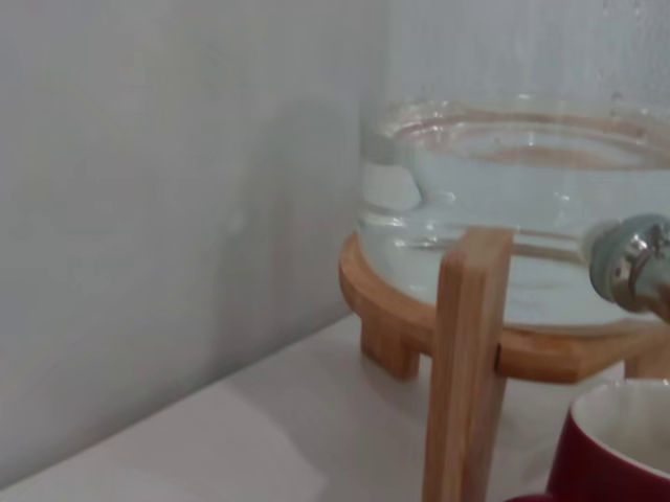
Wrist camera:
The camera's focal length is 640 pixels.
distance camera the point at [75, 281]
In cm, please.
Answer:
approx. 29.3 cm
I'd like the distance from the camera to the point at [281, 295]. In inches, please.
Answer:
approx. 15.5 in
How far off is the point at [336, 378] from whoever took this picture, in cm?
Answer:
approx. 36.5 cm
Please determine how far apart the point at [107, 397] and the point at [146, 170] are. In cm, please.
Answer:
approx. 11.7 cm
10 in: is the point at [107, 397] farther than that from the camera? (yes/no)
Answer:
yes
